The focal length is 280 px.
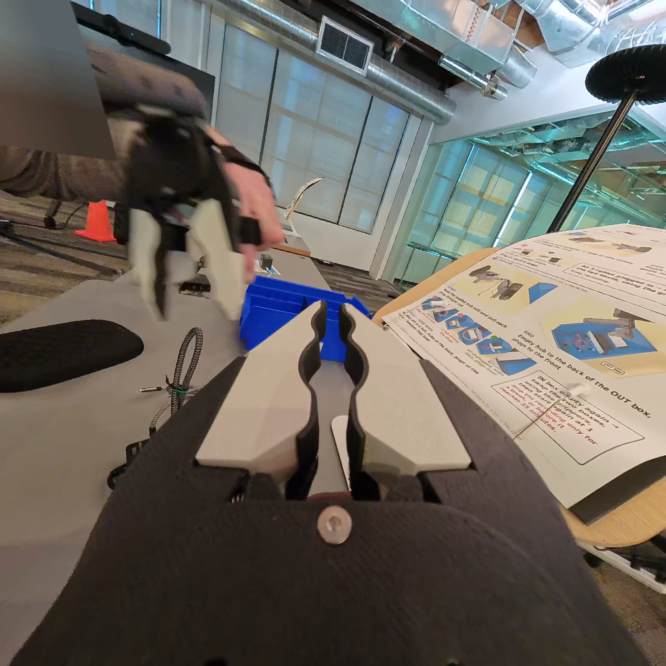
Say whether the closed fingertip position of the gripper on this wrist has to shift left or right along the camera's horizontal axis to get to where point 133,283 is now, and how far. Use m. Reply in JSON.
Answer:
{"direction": "left", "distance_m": 0.583}

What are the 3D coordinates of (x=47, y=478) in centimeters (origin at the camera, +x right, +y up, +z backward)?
(-27.1, -13.9, -26.6)

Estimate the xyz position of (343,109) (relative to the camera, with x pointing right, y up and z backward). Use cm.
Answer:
(17.6, 359.0, -449.4)

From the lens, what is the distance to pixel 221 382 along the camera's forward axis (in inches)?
3.35

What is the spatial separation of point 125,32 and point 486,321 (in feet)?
13.070

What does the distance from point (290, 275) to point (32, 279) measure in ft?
6.524

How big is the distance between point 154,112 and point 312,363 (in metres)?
0.210

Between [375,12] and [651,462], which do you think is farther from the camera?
[375,12]

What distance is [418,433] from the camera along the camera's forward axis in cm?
7.1

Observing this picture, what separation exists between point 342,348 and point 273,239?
37.4 cm

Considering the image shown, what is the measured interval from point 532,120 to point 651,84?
2263mm

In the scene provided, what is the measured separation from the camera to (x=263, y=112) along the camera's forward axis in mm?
4262

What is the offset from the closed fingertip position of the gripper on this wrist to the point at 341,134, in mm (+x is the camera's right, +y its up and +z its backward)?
(135, 3287, -4493)

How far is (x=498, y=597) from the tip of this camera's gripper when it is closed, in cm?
12.6

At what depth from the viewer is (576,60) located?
2.508m

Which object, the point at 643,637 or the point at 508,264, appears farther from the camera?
the point at 643,637

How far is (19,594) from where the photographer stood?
7.78 inches

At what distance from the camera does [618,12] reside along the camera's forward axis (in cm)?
200.5

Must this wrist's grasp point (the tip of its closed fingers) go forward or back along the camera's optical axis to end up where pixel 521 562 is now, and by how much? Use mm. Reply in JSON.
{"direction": "back", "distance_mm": 107}

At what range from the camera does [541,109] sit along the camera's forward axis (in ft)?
9.431

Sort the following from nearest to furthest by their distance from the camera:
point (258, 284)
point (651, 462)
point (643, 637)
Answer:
point (651, 462)
point (258, 284)
point (643, 637)

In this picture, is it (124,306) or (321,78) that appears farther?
(321,78)

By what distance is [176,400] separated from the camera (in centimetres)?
32.3

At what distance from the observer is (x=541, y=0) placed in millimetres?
2149

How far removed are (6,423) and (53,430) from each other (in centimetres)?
4.3

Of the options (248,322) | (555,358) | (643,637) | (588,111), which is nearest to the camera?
(555,358)

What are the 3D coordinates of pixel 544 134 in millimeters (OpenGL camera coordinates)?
(2852, 2679, -3769)
